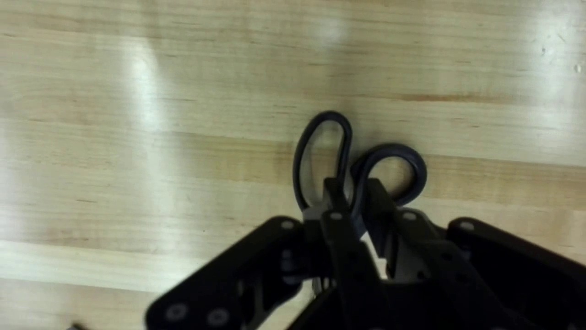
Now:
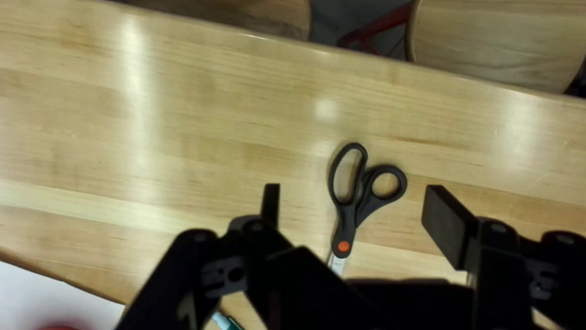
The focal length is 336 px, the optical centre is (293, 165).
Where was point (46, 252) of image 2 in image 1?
out of view
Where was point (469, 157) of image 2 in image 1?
[527, 117]
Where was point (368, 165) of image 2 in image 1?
[355, 147]
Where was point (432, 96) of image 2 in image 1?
[453, 18]
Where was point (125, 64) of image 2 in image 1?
out of view
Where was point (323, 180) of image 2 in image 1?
[288, 179]
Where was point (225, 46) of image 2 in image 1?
out of view
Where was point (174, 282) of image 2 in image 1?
on the gripper
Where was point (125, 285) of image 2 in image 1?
out of view
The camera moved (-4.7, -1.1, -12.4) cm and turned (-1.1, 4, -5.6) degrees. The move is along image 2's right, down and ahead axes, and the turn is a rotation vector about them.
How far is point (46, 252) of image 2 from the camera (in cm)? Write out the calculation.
Match in image 1: out of view, so can't triangulate
Depth ≈ 34.0 cm
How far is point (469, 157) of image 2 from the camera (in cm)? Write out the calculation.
Match in image 1: (527, 117)
Lens distortion: small
Corrected for the turn = (527, 117) rotated by (1.1, -4, 5.6) degrees = (498, 134)
Parallax in x = 498 - 469 = 29 px
Pixels from centre = 498 - 293 = 205 px
Depth = (focal length · move right - pixels from centre · move ahead) / parallax = (336 · (-4.7) - 205 · (-12.4)) / 29 = (-1579.2 - (-2542)) / 29 = 962.8 / 29 = 33.2 cm
